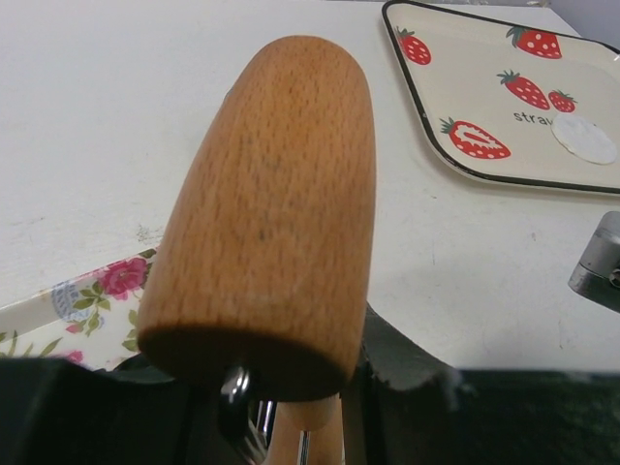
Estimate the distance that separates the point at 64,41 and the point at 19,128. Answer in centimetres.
Approx. 9.9cm
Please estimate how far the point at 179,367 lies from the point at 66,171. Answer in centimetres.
Approx. 24.0cm
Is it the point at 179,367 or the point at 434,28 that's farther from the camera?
The point at 434,28
